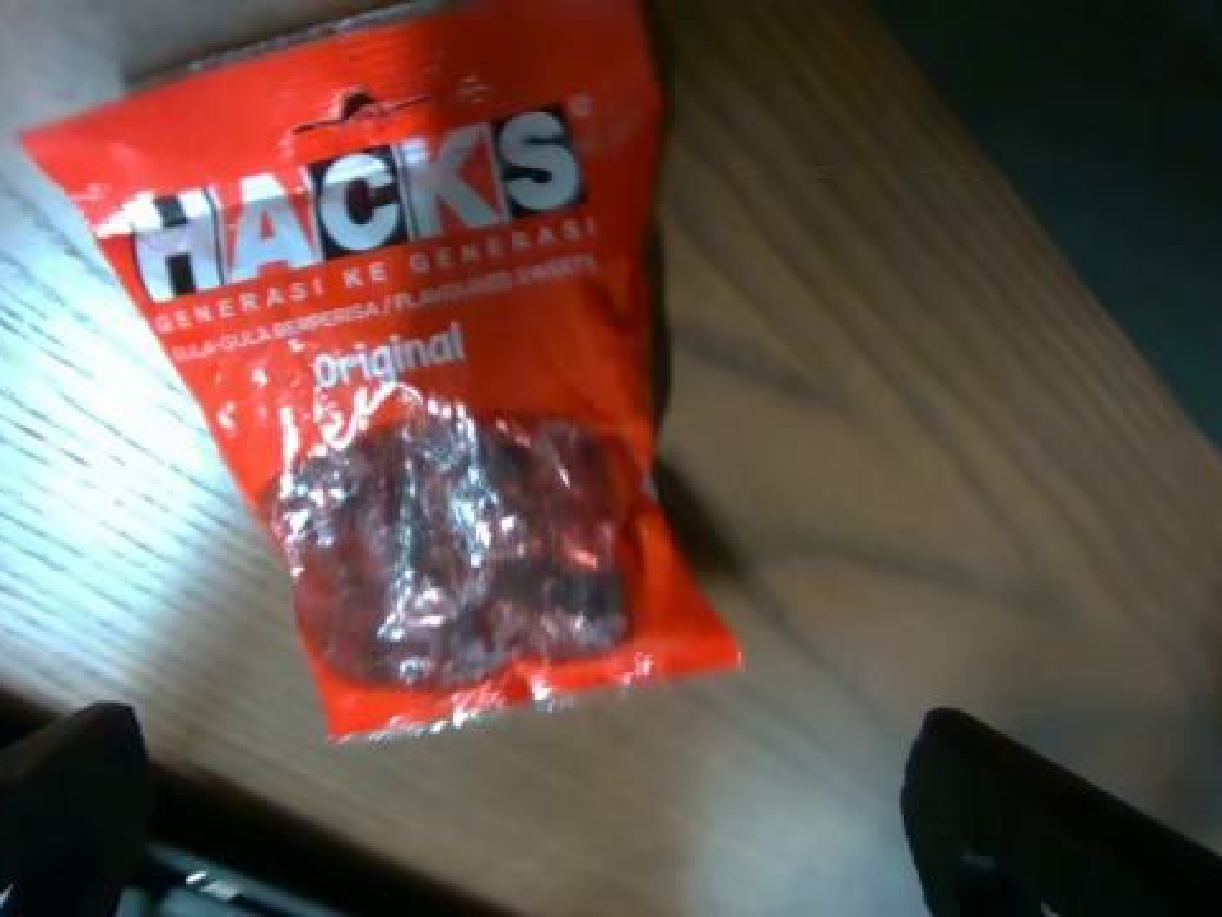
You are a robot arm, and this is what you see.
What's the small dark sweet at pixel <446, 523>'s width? 7.2 cm.
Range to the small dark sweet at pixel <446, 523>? 17.4 cm.
